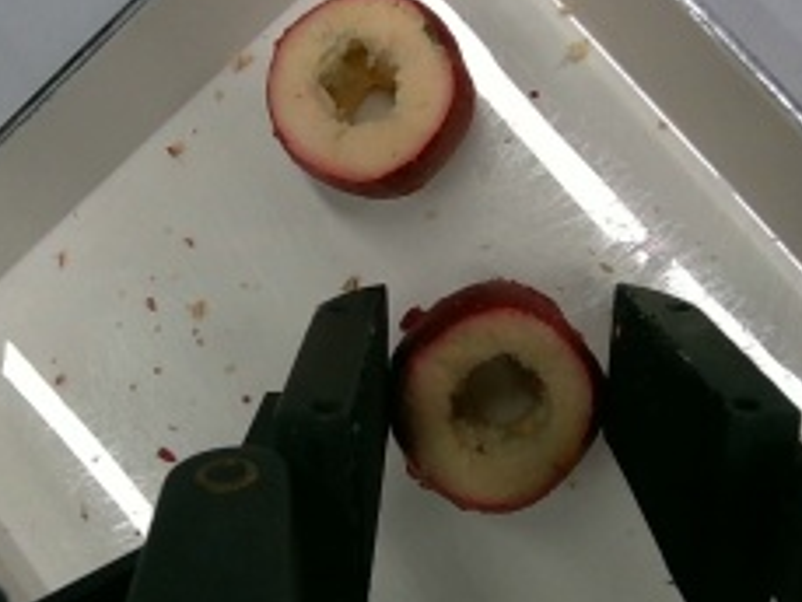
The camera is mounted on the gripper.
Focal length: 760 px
Before I pick it up, is the fruit at pixel [369, 92] wider than 0.01 m?
yes
How do the fruit at pixel [369, 92] and the white rectangular dish compare, which is closer to the camera?
the fruit
